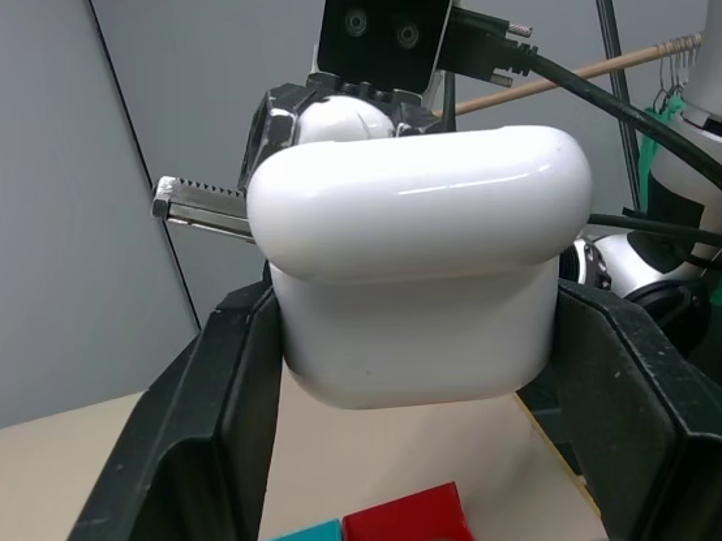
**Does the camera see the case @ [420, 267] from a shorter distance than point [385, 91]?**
yes

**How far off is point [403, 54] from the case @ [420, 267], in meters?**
~0.122 m

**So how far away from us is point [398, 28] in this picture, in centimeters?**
Approximately 17.0 cm.

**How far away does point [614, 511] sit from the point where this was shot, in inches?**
The camera is 2.8 in from point [614, 511].

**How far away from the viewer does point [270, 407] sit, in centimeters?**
Approximately 8.6 cm.

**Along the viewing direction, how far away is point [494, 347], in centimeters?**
About 8.9 cm from the camera.

